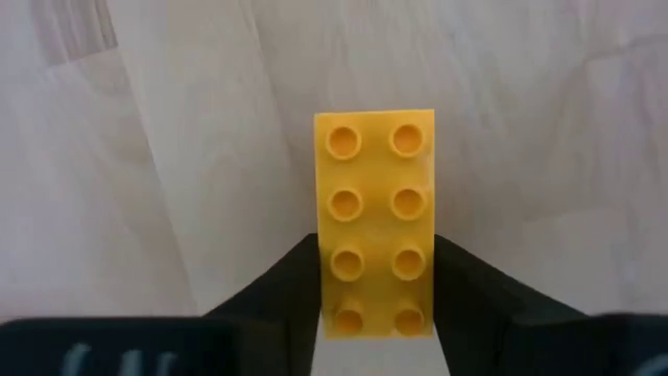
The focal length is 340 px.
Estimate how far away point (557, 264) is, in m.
0.10
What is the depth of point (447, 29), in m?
0.10
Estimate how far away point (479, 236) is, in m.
0.10
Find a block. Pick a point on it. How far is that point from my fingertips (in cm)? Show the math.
Where the fingertips would meet: pixel (366, 247), depth ≈ 10.9 cm
Block: pixel (374, 145), depth ≈ 8.9 cm
Forward = object depth - fingertip depth = 8.9 - 10.9 = -2.0 cm
Right of the fingertips ≈ 0.0 cm
Down from the fingertips ≈ -3.0 cm
Distance = sqrt(forward^2 + right^2 + down^2) = sqrt((-2.0)^2 + 0.0^2 + (-3.0)^2) = 3.6 cm
